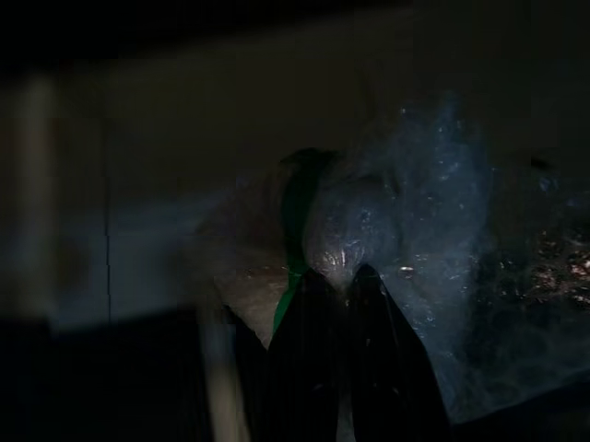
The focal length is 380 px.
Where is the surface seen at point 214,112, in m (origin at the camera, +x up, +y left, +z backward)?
(0.239, 0.193, -0.838)

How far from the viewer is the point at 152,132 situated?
2.752ft

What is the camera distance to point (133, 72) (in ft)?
2.860

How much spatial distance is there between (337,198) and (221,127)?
77.4cm

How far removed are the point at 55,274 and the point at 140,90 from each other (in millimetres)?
449

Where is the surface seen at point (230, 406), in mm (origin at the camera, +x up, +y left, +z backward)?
(-334, 124, -663)

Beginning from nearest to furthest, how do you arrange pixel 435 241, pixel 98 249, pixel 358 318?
pixel 358 318, pixel 435 241, pixel 98 249

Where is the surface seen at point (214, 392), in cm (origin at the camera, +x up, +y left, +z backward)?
(-31.3, 15.6, -67.0)

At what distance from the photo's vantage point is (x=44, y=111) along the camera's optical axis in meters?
0.862

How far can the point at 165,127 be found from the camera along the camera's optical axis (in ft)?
2.754

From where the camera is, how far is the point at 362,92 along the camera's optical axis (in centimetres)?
82.9

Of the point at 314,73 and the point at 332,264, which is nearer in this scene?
the point at 332,264

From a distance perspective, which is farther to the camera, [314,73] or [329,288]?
[314,73]

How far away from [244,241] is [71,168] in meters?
0.854

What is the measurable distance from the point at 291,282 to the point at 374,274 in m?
0.033

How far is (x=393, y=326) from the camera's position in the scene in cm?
8.0

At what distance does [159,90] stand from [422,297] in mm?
879

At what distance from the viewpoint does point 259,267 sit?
0.132 m

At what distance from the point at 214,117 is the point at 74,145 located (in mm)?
327

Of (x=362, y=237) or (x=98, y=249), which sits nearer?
(x=362, y=237)

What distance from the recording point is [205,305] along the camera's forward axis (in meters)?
0.730

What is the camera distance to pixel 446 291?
135 millimetres

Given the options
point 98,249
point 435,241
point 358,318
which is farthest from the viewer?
point 98,249
